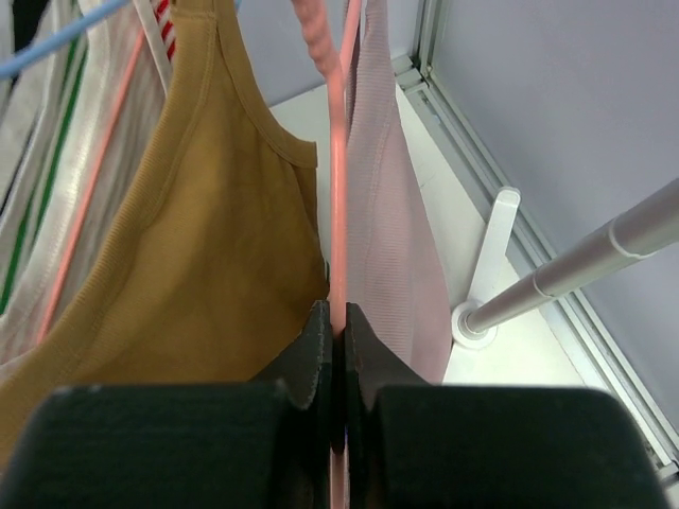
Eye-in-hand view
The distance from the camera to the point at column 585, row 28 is 36.8 centimeters.
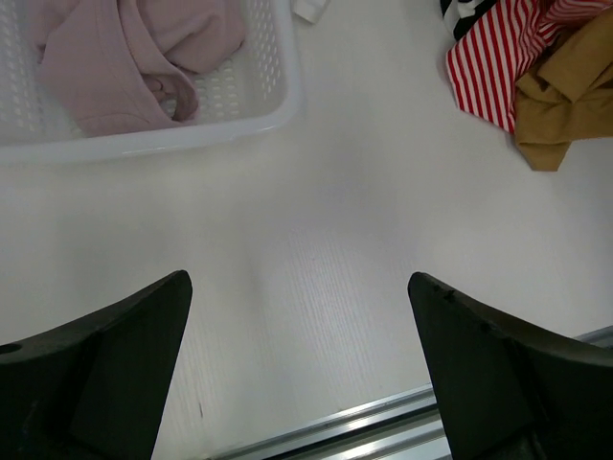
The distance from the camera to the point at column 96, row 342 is 8.1 centimeters.
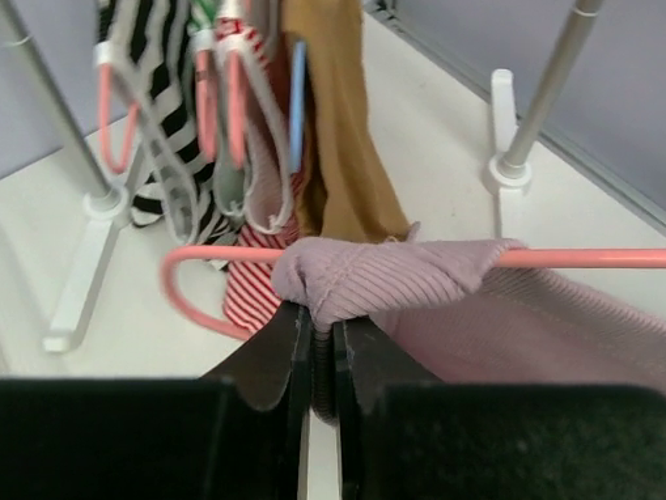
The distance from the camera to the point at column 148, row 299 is 57.1 centimeters.
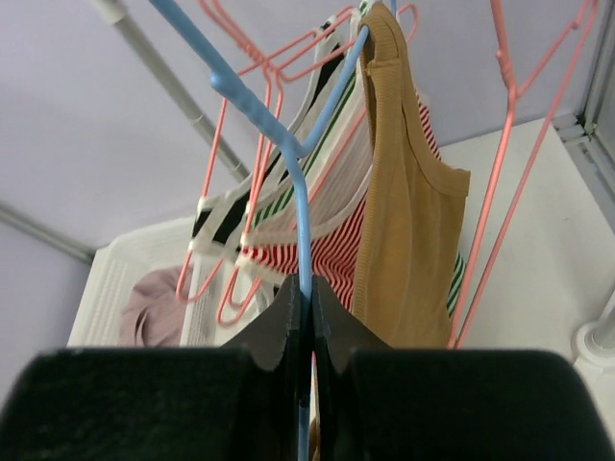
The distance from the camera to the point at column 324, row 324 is 9.4 centimeters.
